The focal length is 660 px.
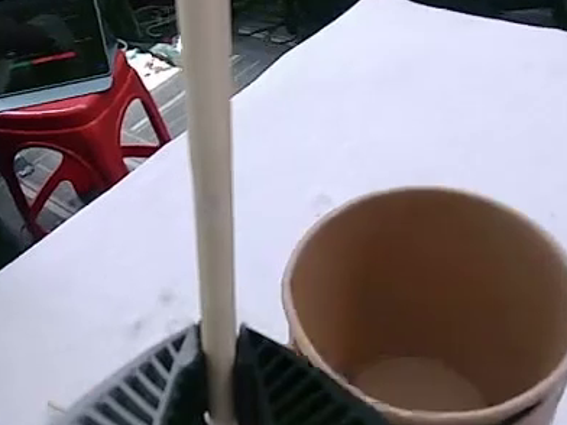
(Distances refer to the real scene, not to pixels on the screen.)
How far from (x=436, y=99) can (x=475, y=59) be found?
5.4 cm

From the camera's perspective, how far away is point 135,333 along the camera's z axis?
37.0 cm

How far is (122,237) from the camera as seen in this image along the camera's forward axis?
0.417 metres

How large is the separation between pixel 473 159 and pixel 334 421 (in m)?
0.355

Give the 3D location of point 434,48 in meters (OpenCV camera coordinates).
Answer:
(0.116, -0.127, 0.518)

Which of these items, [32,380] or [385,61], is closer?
[32,380]

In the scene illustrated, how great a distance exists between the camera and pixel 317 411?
10.6cm

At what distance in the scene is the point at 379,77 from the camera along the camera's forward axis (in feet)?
1.648

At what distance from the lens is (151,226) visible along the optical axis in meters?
0.422

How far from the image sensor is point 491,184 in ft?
1.376

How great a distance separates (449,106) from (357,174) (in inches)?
3.58

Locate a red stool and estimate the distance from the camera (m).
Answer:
[81,142], 1.030 m

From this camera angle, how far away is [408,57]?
20.24 inches

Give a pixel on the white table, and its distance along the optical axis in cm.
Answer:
(482, 73), 49.2 cm

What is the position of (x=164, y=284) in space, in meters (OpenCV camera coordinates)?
(-0.071, 0.043, 0.390)

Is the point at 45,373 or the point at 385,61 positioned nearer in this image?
the point at 45,373

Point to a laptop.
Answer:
[41, 41]

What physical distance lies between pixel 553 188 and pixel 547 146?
0.037 metres

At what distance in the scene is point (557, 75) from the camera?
18.99 inches
